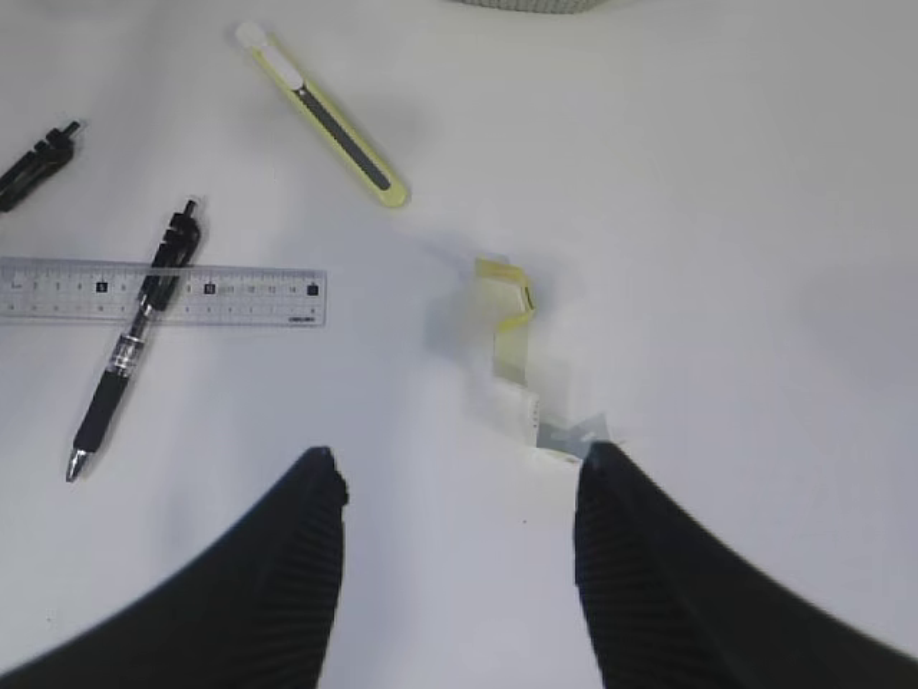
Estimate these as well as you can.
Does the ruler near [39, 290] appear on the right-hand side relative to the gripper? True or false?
False.
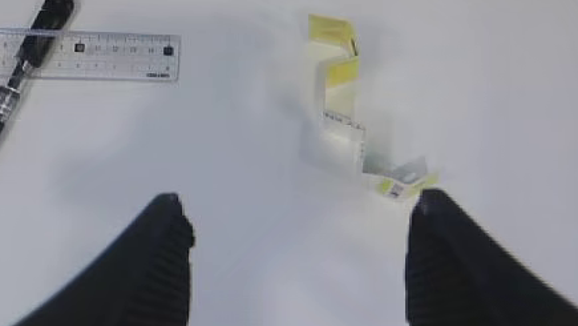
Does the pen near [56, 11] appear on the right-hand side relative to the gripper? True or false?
False.
